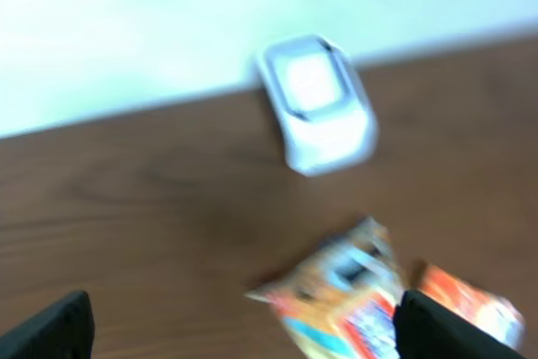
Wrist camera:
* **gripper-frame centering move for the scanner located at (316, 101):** 3.1 inches to the right, 1.6 inches down.
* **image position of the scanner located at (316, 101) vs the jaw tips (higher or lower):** Higher.
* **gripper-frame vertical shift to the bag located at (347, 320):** 6.2 inches down.
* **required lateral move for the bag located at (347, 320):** Right.
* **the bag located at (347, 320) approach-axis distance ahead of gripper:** 5.7 inches.
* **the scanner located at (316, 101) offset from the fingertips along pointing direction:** 12.9 inches.
